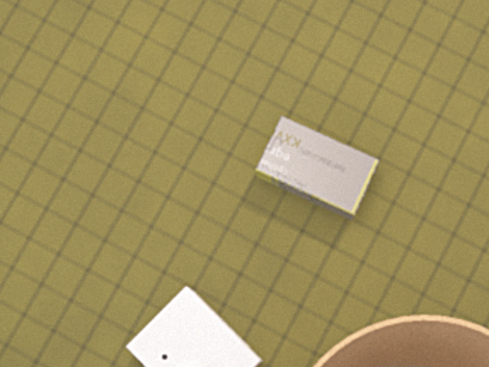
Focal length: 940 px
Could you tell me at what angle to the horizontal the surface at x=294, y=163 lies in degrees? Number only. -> 0
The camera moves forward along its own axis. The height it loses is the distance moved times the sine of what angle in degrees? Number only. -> 79
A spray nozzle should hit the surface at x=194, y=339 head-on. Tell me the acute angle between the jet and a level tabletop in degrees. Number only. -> 90
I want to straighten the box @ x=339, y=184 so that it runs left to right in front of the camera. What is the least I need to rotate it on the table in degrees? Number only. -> 25
